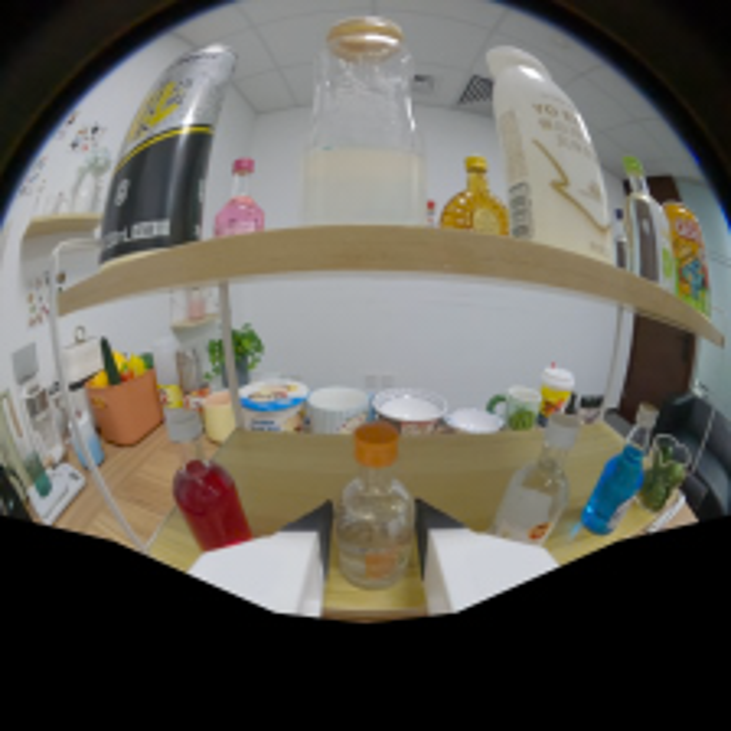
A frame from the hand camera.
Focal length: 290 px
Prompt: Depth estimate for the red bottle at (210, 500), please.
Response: About 117 millimetres

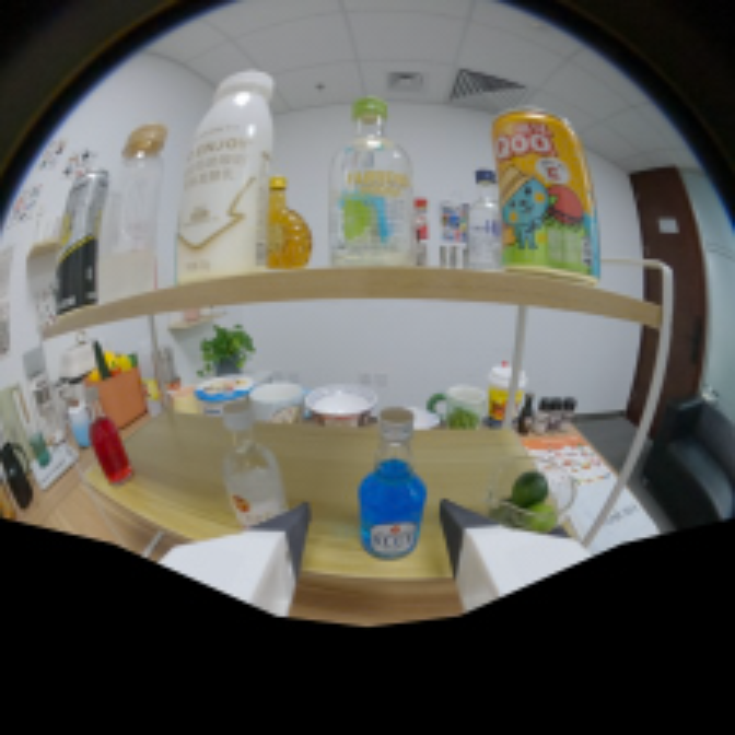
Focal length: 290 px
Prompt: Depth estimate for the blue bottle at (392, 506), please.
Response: About 143 millimetres

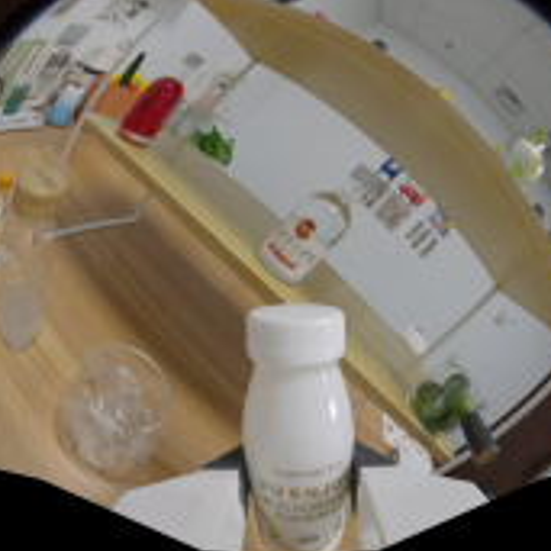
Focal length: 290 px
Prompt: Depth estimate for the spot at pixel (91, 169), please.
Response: About 441 millimetres

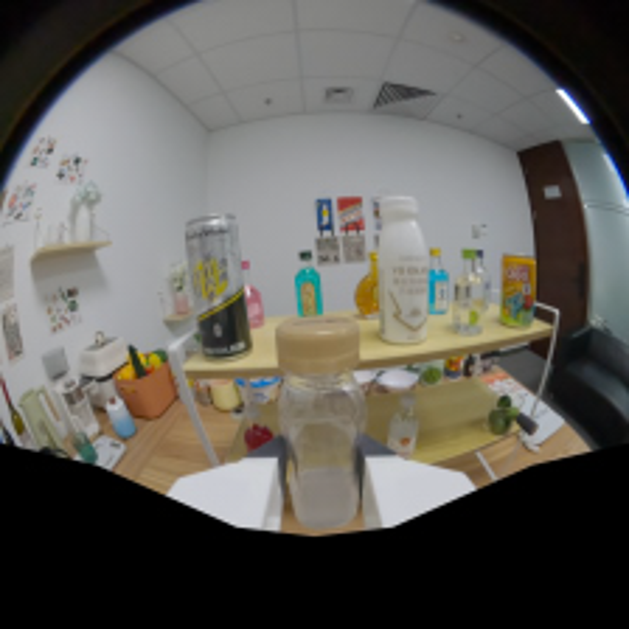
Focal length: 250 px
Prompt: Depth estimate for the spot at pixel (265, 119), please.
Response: About 1694 millimetres

